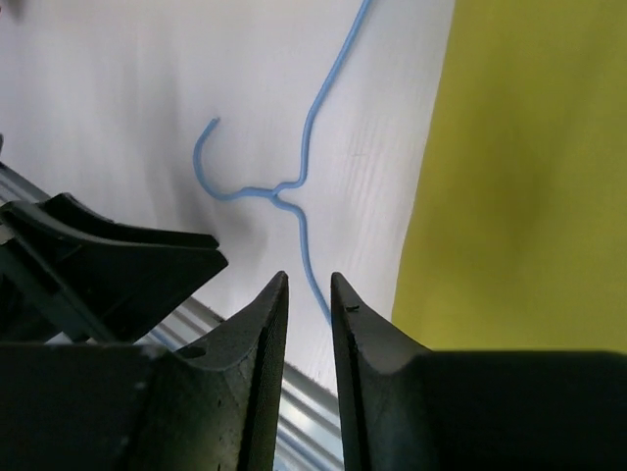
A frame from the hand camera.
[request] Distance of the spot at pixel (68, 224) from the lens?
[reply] Roughly 280 mm.
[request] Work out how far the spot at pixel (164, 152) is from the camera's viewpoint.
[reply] It's roughly 333 mm from the lens.
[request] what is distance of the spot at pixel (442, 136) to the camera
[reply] That's 191 mm.
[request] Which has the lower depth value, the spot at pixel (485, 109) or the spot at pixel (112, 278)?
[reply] The nearer one is the spot at pixel (485, 109).
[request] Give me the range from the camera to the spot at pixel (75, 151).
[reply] 427 mm or so.
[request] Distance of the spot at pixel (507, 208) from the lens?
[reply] The spot at pixel (507, 208) sits about 180 mm away.
